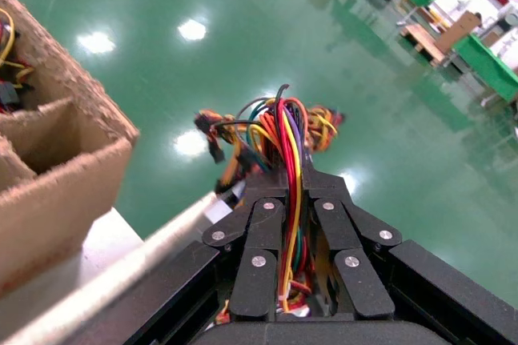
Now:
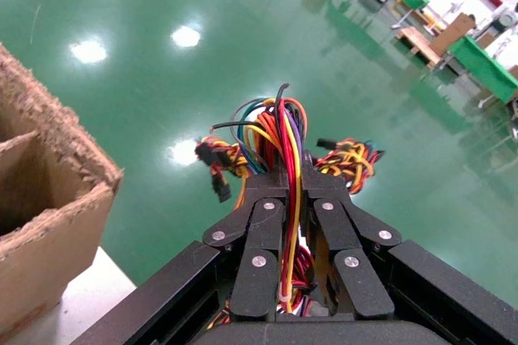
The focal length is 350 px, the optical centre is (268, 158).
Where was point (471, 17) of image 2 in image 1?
[477, 15]
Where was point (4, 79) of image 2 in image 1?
[47, 56]
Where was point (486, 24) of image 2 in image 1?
[491, 22]
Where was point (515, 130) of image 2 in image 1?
[517, 130]
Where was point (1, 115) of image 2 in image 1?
[42, 86]
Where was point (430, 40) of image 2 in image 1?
[435, 37]
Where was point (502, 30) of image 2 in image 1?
[507, 29]
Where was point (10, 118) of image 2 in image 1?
[49, 87]
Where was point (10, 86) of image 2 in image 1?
[51, 62]
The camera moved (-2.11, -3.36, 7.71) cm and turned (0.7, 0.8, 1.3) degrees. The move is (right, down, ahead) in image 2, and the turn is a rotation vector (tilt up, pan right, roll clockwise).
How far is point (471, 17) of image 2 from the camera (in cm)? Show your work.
In image 1: (477, 15)
Lens distortion: small
Corrected for the turn = (477, 15) rotated by (-0.7, -0.8, -1.3) degrees = (466, 17)
Shift in x = 466 − 471 = -5 px, too small to triangulate
Estimated depth ≈ 452.6 cm
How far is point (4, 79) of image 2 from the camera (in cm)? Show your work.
In image 1: (47, 56)
Lens distortion: small
Corrected for the turn = (47, 56) rotated by (-0.7, -0.8, -1.3) degrees = (39, 65)
Shift in x = 39 − 4 = 35 px
Pixels from centre = 39 − 268 = -229 px
Depth = (focal length × move right − pixels from centre × move ahead) / shift = (350 × (-2.11) − (-229) × 7.71) / 35 = (-738.5 − (-1765.59)) / 35 = 1027.09 / 35 = 29.3 cm
